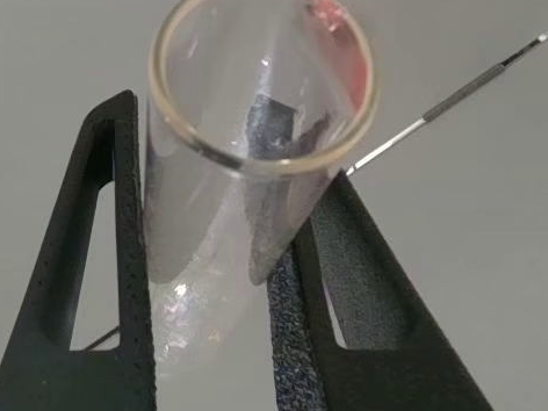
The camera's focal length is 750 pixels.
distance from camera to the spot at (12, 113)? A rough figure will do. 442 millimetres
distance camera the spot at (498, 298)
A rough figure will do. 419 millimetres
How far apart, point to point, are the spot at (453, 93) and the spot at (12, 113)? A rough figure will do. 254 millimetres
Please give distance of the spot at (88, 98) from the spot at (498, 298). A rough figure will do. 249 millimetres
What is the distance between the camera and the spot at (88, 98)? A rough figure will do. 432 millimetres
